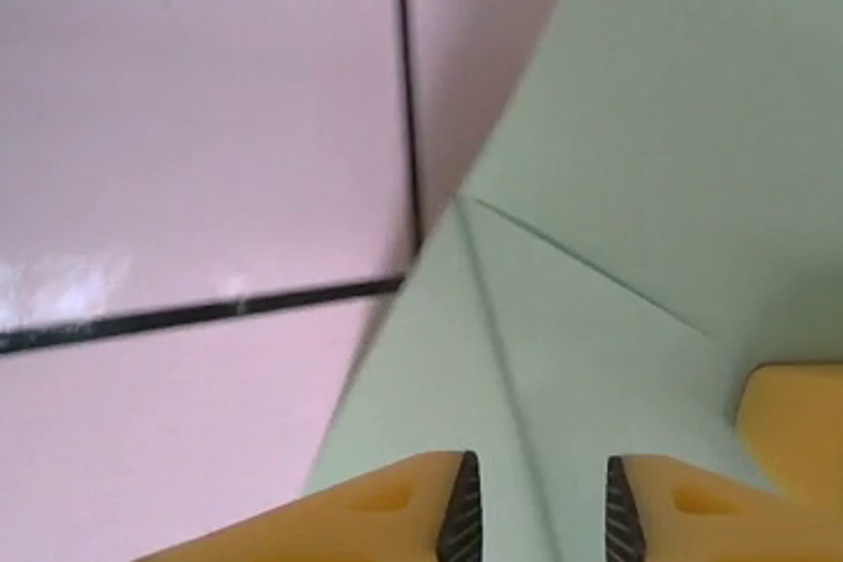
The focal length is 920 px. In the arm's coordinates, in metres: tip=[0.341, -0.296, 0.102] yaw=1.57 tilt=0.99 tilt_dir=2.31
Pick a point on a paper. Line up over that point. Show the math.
Paper: pixel (821, 58)
Going straight down, the gripper lands at: (133, 414)
Offset right in the image ≈ 0.086 m
Offset up in the image ≈ 0.064 m
Image right, in the arm's axes = (cos(yaw), sin(yaw)) = (cos(1.57), sin(1.57)) = (0.001, 1.000)
Image up, in the arm's axes = (-sin(yaw), cos(yaw)) = (-1.000, 0.001)
Move = offset right * image right + offset up * image up = 0.086 * (0.001, 1.000) + 0.064 * (-1.000, 0.001) = (-0.064, 0.086) m
Target = tip + move = (0.341, -0.296) + (-0.064, 0.086) = (0.277, -0.210) m
Length of the move = sqrt((-0.064)^2 + 0.086^2) = 0.107 m
Lined up already (within 0.02 m)? 0.107 >= 0.02, so no
